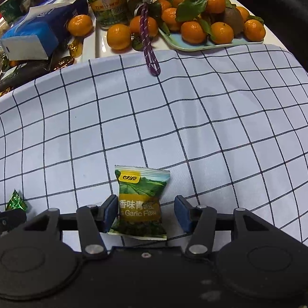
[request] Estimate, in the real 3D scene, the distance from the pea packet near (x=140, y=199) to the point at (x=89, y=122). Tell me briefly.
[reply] Looks like 120 millimetres.
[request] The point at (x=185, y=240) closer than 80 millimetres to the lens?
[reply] no
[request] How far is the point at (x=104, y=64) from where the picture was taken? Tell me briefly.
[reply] The depth is 205 millimetres.
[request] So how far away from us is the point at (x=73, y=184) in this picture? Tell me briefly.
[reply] It's about 179 millimetres away.
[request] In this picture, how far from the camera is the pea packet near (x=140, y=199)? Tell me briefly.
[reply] It's about 137 millimetres away.
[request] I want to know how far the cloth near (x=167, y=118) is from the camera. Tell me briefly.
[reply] Looks like 196 millimetres.
